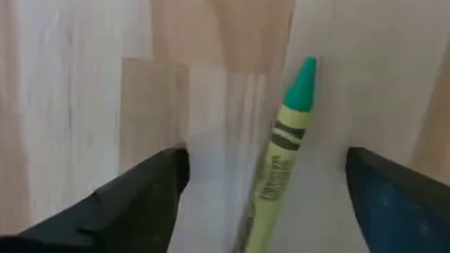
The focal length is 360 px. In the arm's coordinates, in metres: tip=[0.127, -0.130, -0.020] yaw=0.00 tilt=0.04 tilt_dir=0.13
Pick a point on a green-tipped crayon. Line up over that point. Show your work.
Green-tipped crayon: pixel (274, 174)
Where the gripper would land: (263, 163)
Error right in the image ≈ 0.002 m
Error up in the image ≈ 0.002 m
Image right, in the arm's axes = (cos(yaw), sin(yaw)) = (cos(0.00), sin(0.00)) = (1.000, 0.000)
Image up, in the arm's axes = (-sin(yaw), cos(yaw)) = (0.000, 1.000)
Move = error right × image right + error up × image up = 0.002 × (1.000, 0.000) + 0.002 × (0.000, 1.000) = (0.002, 0.002) m
New position = tip + move = (0.127, -0.130) + (0.002, 0.002) = (0.129, -0.128) m
Length of the move = √(0.002² + 0.002²) = 0.003 m
Lined up before the move (within 0.02 m)? 0.003 < 0.02, so yes
